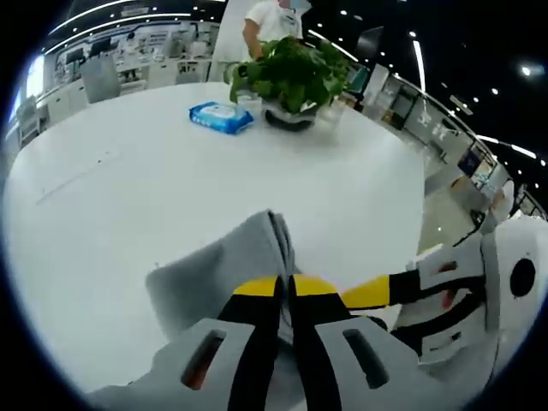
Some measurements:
Q1. Estimate the camera's range to the spot at (x=367, y=236).
Options: 49 cm | 32 cm
A1. 32 cm

Q2. Of the two, the spot at (x=188, y=144) and the spot at (x=192, y=202), which is closest to the camera?
Options: the spot at (x=188, y=144) | the spot at (x=192, y=202)
A2. the spot at (x=192, y=202)

Q3. Figure out the depth difference between the spot at (x=217, y=67) and the closer spot at (x=313, y=178)
Options: 287 cm | 198 cm
A3. 198 cm

Q4. Give me the direct distance from the spot at (x=313, y=178) to the spot at (x=406, y=254).
Options: 12 cm | 18 cm | 27 cm | 41 cm
A4. 27 cm

Q5. Can you see whether the spot at (x=406, y=254) or the spot at (x=392, y=72) is farther from the camera?
Options: the spot at (x=392, y=72) | the spot at (x=406, y=254)
A5. the spot at (x=392, y=72)

